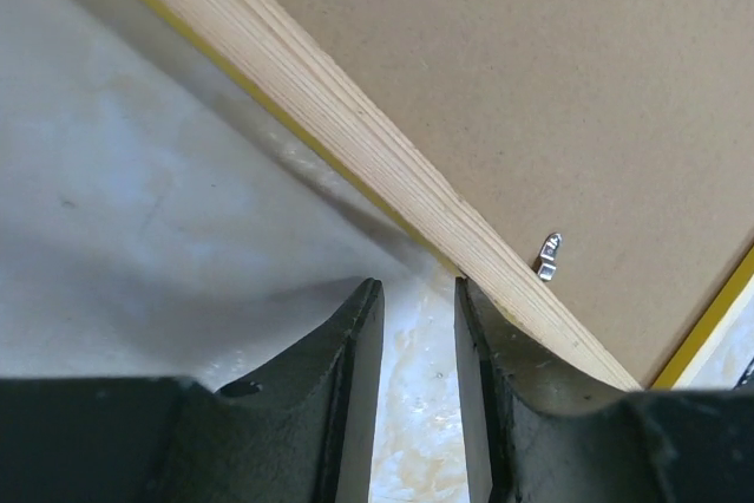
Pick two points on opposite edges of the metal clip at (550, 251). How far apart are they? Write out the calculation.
Actual span ≈ 1.8 cm
Endpoints: (540, 279), (558, 234)
Apparent span = √((558 - 540)² + (279 - 234)²) = 48 px
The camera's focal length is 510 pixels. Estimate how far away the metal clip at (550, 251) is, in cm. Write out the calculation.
Distance from the camera = focal length · actual span / apparent span = 510 · 1.8 / 48 = 19.1 cm
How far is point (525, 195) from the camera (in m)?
0.17
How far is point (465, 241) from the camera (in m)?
0.16
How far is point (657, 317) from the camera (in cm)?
24.1
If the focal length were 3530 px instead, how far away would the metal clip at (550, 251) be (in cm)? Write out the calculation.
Distance from the camera = focal length · actual span / apparent span = 3530 · 1.8 / 48 = 132.4 cm
